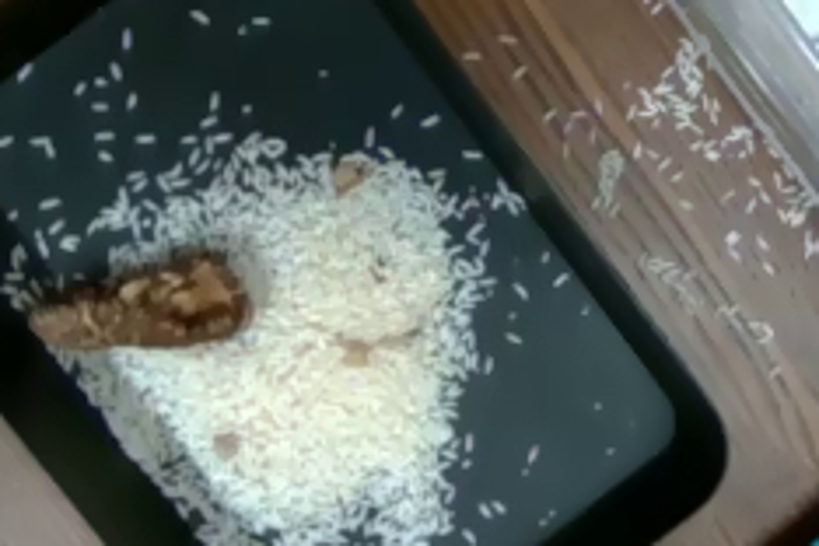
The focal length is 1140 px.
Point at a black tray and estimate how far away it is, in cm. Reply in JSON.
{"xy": [316, 54], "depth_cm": 39.9}
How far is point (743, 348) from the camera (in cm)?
42.1
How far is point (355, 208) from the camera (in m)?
0.402
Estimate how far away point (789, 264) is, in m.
0.421
